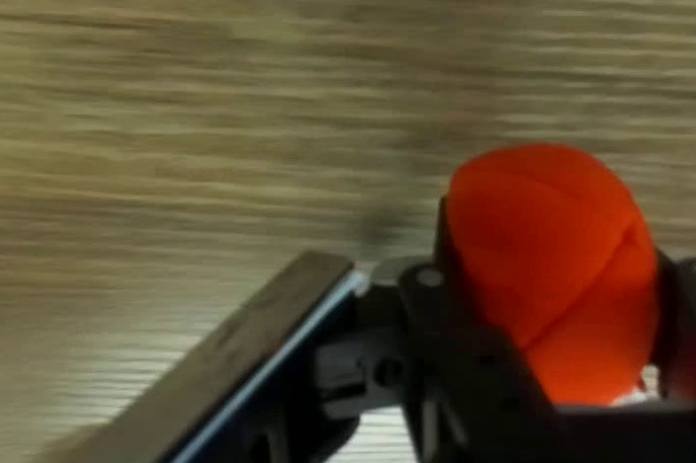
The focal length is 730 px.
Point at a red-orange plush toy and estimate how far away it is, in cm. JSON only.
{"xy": [545, 220], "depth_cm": 13.4}
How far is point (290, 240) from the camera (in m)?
0.19
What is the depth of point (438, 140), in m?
0.18
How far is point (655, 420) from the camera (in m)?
0.09
